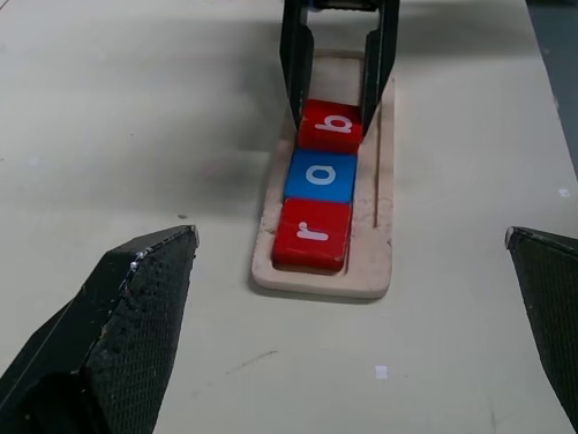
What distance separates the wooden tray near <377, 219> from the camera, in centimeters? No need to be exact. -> 20 cm
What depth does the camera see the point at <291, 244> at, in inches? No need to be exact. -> 8 in
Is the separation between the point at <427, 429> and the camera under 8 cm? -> no
